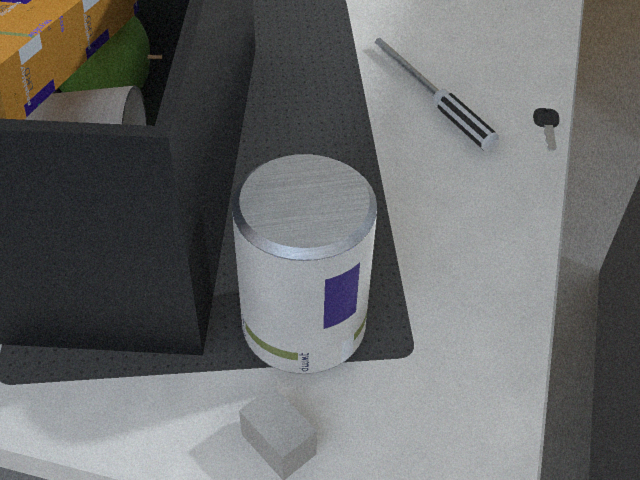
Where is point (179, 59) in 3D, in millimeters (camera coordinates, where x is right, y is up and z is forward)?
(-67, 86, 399)

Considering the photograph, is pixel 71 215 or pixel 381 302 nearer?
pixel 71 215

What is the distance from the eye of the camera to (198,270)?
45.9 centimetres

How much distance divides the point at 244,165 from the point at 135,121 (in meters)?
0.08

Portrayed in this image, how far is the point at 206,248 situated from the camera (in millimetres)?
483

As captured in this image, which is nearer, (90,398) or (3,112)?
(3,112)

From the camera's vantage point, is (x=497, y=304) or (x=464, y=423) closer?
(x=464, y=423)

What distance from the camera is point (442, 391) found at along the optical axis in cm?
47.7

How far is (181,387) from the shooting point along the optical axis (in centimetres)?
47.6

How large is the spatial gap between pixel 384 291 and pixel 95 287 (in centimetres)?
17.8

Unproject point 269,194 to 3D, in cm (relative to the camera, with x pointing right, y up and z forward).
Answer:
(-2.6, 2.3, 42.4)

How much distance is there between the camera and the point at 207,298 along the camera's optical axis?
1.627 feet

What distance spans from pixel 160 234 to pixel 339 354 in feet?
0.42

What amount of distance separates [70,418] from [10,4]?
0.781ft

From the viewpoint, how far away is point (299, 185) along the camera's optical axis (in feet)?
1.41

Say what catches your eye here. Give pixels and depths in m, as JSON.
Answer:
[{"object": "key", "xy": [548, 123], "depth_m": 0.628}, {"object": "can", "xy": [304, 260], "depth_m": 0.402}]

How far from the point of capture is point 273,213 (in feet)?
1.36

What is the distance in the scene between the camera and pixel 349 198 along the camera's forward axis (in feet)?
1.39
